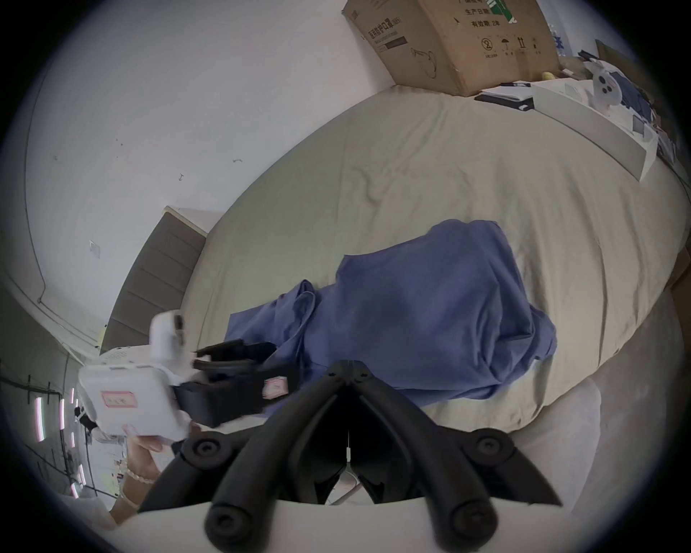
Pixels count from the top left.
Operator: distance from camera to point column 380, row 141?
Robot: Point column 380, row 141 sits about 16.4 inches away.
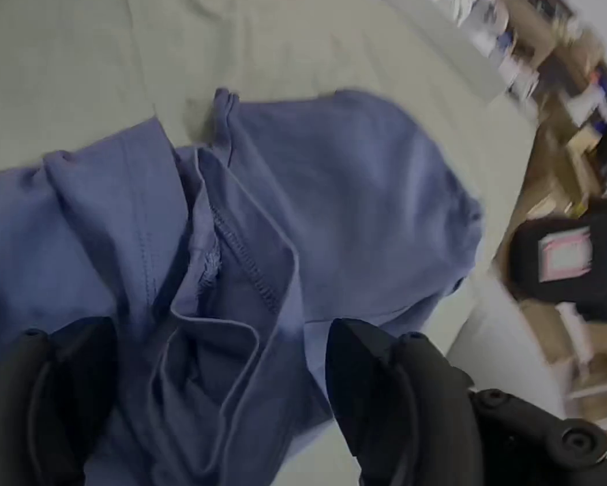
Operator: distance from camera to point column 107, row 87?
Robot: Point column 107, row 87 sits about 5.9 inches away.
